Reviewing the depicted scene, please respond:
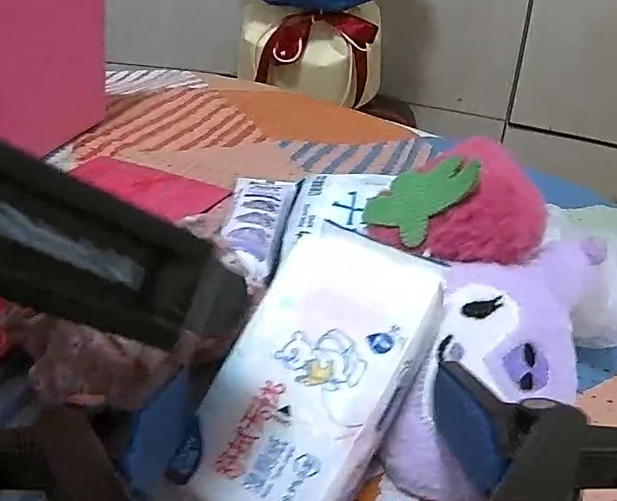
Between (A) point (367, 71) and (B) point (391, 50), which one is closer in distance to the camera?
(A) point (367, 71)

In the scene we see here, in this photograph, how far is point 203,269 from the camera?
0.10 meters

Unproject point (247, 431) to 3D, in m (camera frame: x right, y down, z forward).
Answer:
(-0.015, 0.044, 0.146)

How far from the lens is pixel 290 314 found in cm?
15.6

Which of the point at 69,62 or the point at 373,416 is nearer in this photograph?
the point at 373,416

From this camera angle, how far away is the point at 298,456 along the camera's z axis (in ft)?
0.46

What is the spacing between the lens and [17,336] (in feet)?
0.61

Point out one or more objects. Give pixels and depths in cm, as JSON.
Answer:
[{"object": "tissue pack", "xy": [319, 389], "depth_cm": 14.6}]

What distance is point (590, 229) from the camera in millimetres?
344

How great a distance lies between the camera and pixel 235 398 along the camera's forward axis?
0.15 metres

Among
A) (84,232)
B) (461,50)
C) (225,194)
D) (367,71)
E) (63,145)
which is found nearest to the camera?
(84,232)

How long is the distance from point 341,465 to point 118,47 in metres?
1.02

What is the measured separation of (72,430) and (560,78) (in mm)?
970

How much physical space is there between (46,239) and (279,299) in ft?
0.27

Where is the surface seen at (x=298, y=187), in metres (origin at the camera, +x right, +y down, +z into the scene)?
(-0.005, -0.029, 0.291)

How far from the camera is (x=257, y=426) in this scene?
146mm

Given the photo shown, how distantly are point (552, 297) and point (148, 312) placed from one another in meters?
0.13

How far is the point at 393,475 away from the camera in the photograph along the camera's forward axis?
16.8 centimetres
